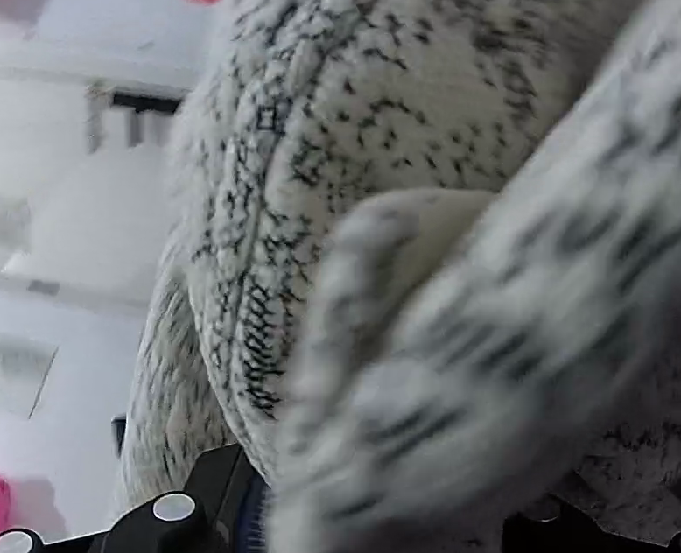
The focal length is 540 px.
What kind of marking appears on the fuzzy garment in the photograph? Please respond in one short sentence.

The garment is covered in small, irregular dark flecks on a pale background.

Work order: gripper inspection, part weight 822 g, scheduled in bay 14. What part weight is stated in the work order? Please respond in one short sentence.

The part weight stated in the work order is 822 g.

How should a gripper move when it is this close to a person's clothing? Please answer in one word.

Slowly

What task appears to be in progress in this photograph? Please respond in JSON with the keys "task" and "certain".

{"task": "unclear; a person in a fleece-like garment is close to the camera", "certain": false}

Find the depth of the spot at (12, 164).

1.69 m.

